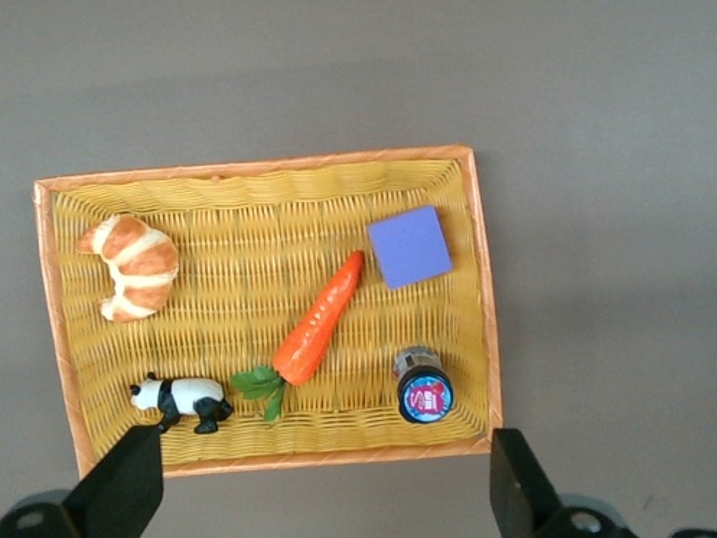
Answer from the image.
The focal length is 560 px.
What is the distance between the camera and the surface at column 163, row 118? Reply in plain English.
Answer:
Roughly 0.548 m.
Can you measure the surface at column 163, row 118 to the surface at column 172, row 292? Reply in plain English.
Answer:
The distance is about 0.172 m.
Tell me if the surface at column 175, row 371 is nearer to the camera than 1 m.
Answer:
Yes.
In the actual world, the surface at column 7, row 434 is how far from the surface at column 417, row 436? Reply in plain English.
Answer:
0.420 m or so.
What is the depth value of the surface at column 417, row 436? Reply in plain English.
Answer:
The surface at column 417, row 436 sits about 0.535 m away.
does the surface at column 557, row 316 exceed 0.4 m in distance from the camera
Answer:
Yes.
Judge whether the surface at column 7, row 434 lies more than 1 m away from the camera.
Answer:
No.
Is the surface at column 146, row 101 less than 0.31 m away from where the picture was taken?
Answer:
No.
